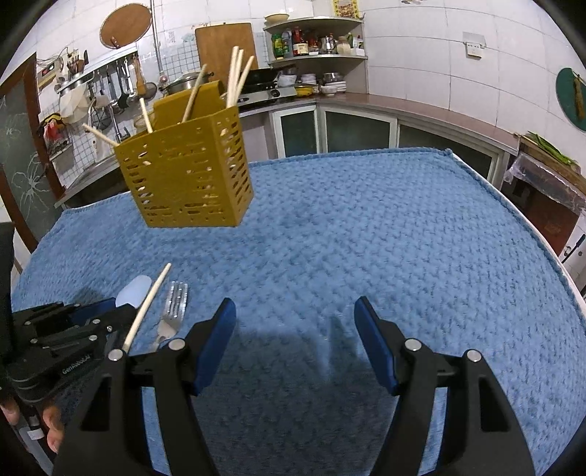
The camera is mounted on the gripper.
The picture puts the surface at <111, 238> at a depth of 27.1 cm.
Taking depth into account, the surface at <337, 220> and the surface at <389, 385> are 19.9 cm apart.
From where the picture was taken, the surface at <203, 281> is about 19.6 cm away.
In the real scene, the surface at <420, 205> and the surface at <218, 388> are separated by 28.9 cm, point to point.
Of the surface at <389, 385> and the surface at <253, 253>, the shallower in depth is the surface at <389, 385>.
Of the surface at <337, 220> and the surface at <218, 388>, the camera is closer to the surface at <218, 388>.
The estimated depth of the surface at <420, 205> from the camera is 25.4 cm.
From the surface at <253, 253> to the surface at <111, 238> it is 25.6 cm.
